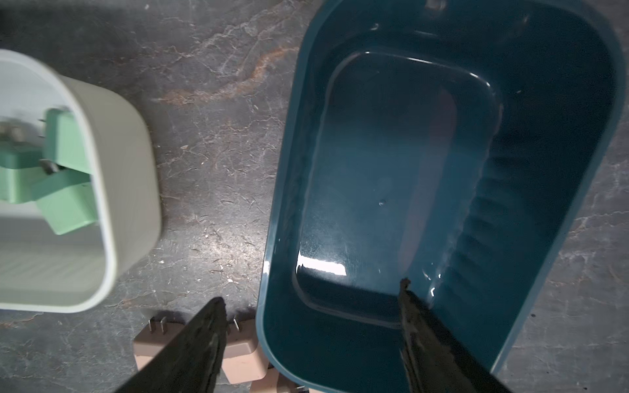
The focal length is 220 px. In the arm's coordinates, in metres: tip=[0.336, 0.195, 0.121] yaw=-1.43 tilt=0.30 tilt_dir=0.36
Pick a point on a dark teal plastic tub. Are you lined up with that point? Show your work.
Dark teal plastic tub: at (455, 108)
Spot straight below the gripper: (319, 229)
Gap right in the picture ≈ 0.107 m
Gap up in the picture ≈ 0.099 m
Picture right, in the arm's axes = (cos(yaw), sin(yaw)) = (cos(-1.43), sin(-1.43)) = (0.140, -0.990)
Picture up, in the arm's axes = (-sin(yaw), cos(yaw)) = (0.990, 0.140)
Move = gap right · picture right + gap up · picture up = 0.107 · (0.140, -0.990) + 0.099 · (0.990, 0.140) = (0.113, -0.092) m
Goal = tip + move = (0.336, 0.195) + (0.113, -0.092) = (0.449, 0.103) m
Length of the move = √(0.113² + (-0.092)²) = 0.146 m
Lined up (within 0.02 m)? 0.146 ≥ 0.02, so no
